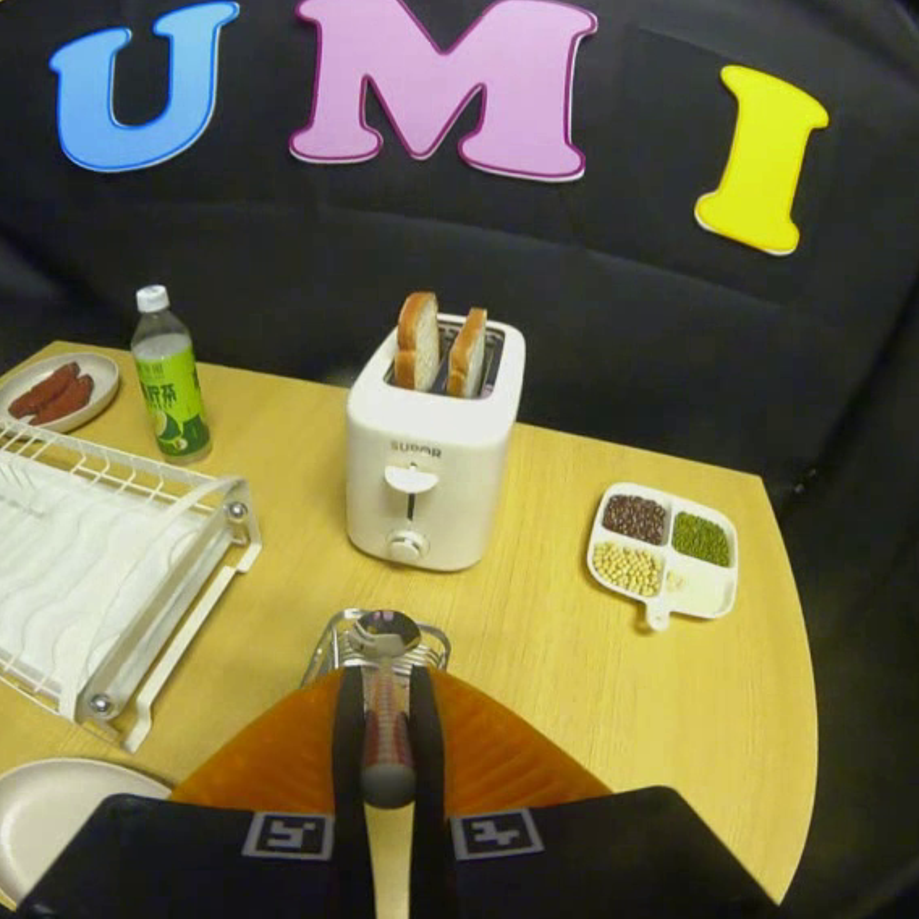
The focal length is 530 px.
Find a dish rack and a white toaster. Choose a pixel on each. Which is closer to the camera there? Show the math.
Dish rack: at (59, 546), depth ≈ 41.8 cm
White toaster: at (424, 440), depth ≈ 35.4 cm
Compare the depths: 35.4 < 41.8
Closer: white toaster
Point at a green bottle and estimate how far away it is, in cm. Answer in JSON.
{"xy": [165, 364], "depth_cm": 46.3}
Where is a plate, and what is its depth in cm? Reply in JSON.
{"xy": [101, 368], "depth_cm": 67.1}
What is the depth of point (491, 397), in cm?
37.5
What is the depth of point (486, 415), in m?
0.361
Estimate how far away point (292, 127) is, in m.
0.513
